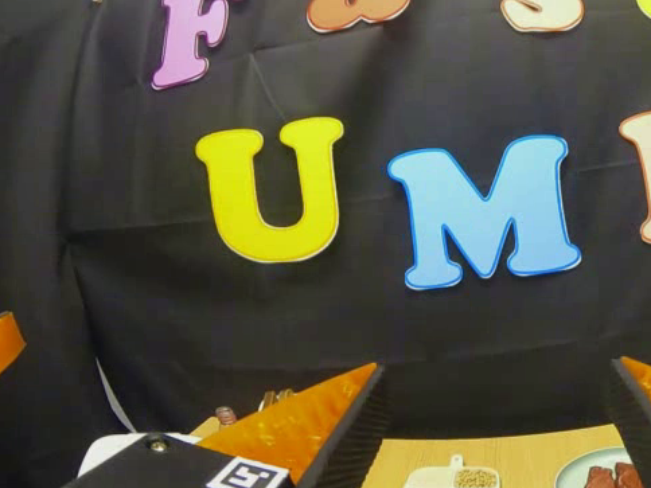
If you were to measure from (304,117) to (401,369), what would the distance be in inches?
23.73

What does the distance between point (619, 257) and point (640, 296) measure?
0.333ft

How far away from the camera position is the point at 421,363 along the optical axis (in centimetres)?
82.6

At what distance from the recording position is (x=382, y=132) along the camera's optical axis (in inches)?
32.06

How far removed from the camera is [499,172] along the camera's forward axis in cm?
74.9

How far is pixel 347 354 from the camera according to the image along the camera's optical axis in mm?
872

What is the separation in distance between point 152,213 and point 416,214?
62.0 cm

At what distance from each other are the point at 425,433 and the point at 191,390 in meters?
0.57

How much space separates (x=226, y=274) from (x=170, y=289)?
16.9 cm

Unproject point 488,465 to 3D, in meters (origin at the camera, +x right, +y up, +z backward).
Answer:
(0.232, -0.446, -0.627)

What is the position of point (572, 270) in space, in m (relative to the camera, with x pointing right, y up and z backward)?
(0.452, -0.068, -0.714)

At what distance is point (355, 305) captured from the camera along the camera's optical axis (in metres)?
0.86

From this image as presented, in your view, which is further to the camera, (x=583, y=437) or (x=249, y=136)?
(x=249, y=136)

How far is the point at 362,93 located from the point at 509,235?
1.417 ft

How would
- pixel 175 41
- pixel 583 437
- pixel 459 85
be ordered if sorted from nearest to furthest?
1. pixel 583 437
2. pixel 459 85
3. pixel 175 41

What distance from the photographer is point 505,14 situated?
0.72m

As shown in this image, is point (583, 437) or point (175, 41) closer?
point (583, 437)

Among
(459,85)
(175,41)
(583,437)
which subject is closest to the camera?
(583,437)

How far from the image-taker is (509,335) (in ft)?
2.50

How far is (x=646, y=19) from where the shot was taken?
0.61 metres

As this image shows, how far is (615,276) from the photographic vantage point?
682 mm

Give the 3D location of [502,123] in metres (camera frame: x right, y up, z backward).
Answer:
(0.327, 0.261, -0.740)

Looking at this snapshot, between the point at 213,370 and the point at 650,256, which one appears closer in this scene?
the point at 650,256
